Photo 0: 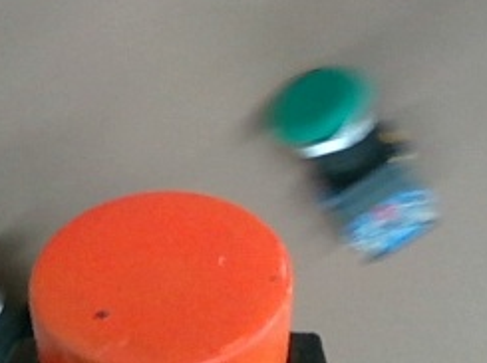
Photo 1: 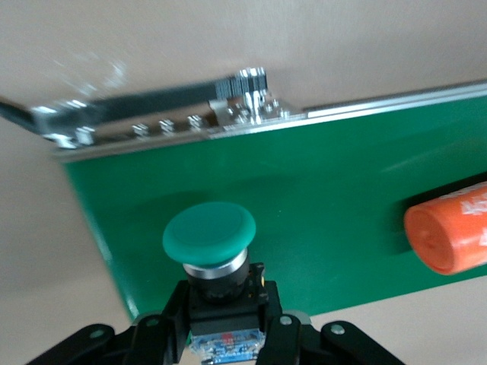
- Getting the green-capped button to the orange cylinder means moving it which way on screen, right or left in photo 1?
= right
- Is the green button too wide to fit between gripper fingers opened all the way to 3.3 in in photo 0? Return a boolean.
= false
